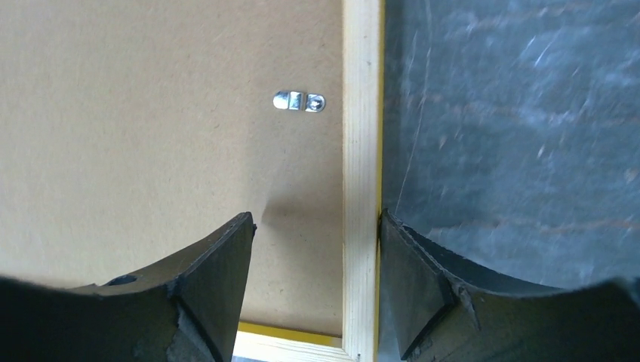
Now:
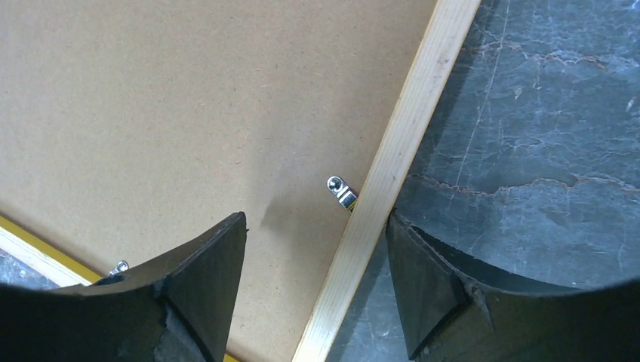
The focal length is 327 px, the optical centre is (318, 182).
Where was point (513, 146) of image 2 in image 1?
[441, 191]
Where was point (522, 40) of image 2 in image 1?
[443, 92]
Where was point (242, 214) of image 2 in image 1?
on the gripper
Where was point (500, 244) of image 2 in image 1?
hidden
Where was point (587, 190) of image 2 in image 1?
[509, 230]
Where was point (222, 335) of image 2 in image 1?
on the gripper
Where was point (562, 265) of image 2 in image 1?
hidden
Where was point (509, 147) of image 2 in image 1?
[438, 192]
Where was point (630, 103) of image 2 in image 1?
[540, 151]
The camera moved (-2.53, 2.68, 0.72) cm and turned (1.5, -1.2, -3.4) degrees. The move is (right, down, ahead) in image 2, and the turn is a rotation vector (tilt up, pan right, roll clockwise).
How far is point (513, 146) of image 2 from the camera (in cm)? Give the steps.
Match in image 1: (441, 191)
Lens distortion: small
With the camera's turn undone = (441, 191) rotated by (-1.5, 1.2, 3.4) degrees = (448, 207)
Shift in x = 448 - 513 = -65 px
Pixels from centre = 448 - 318 = 130 px
Depth = (focal length * move right - pixels from centre * move ahead) / shift = (327 * (-2.53) - 130 * 0.72) / (-65) = (-827.31 - 93.6) / (-65) = -920.91 / (-65) = 14.2 cm
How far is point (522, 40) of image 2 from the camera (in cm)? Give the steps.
Match in image 1: (443, 92)
Lens distortion: small
With the camera's turn undone = (443, 92) rotated by (-1.5, 1.2, 3.4) degrees = (455, 108)
Shift in y = 108 - 40 = 68 px
Pixels from centre = 108 - 182 = -74 px
Depth = (focal length * move down - pixels from centre * move ahead) / shift = (327 * 2.68 - (-74) * 0.72) / 68 = (876.36 - (-53.28)) / 68 = 929.64 / 68 = 13.7 cm
